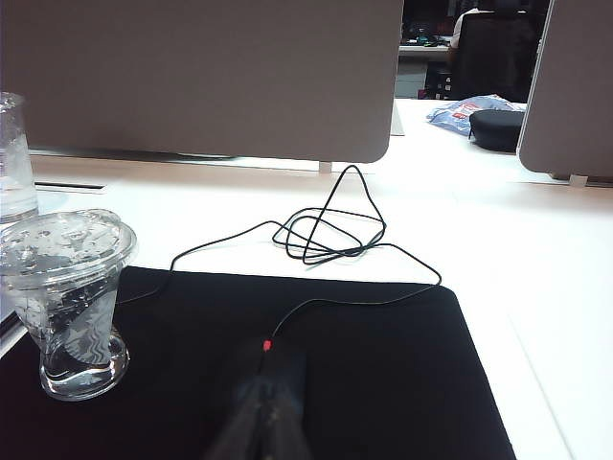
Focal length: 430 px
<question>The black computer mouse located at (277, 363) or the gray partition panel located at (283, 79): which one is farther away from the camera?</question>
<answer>the gray partition panel</answer>
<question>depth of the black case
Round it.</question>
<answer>about 0.86m</answer>
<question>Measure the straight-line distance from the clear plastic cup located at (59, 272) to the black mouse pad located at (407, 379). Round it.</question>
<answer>about 0.24m</answer>
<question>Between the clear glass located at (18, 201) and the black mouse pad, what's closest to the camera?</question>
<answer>the black mouse pad</answer>
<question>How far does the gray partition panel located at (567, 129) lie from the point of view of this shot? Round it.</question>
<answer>about 0.65m</answer>
